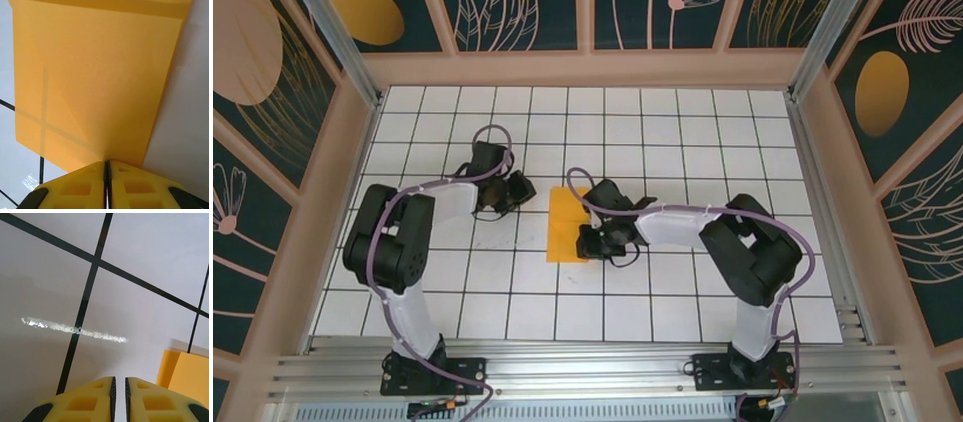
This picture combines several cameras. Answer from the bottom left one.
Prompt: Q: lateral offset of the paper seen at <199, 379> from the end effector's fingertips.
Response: It comes to 7.0 cm right.

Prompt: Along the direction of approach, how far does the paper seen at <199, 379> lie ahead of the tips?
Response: Something like 4.7 cm.

